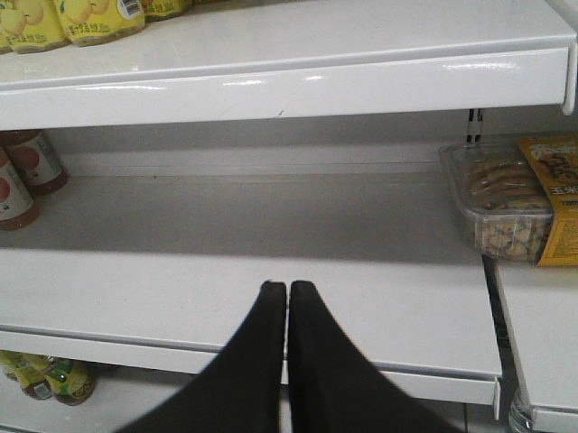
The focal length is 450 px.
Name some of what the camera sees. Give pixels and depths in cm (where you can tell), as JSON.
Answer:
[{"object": "yellow pack", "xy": [556, 198], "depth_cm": 43.9}, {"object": "clear snack tray", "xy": [505, 207]}]

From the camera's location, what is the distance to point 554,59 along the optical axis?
0.746 feet

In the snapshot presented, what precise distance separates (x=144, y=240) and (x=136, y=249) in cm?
2.0

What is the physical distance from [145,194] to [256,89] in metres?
0.534

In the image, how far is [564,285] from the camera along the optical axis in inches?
18.30

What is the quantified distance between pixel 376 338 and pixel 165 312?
24.7 cm

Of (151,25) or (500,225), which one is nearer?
(151,25)

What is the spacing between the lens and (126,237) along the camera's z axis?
67.0cm

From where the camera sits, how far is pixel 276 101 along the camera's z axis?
28.3 centimetres

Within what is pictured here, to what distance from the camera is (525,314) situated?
17.47 inches

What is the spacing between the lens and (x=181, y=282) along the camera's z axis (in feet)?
1.858

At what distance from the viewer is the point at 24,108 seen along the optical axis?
33.7 centimetres

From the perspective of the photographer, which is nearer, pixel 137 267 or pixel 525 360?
pixel 525 360

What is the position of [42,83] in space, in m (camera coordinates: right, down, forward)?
(-0.178, -0.086, 0.322)

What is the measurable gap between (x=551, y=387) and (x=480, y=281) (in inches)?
5.13

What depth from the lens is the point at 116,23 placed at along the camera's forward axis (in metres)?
0.385

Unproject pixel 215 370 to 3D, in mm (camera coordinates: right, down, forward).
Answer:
(-12, 28, 75)

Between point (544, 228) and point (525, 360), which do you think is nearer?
point (525, 360)
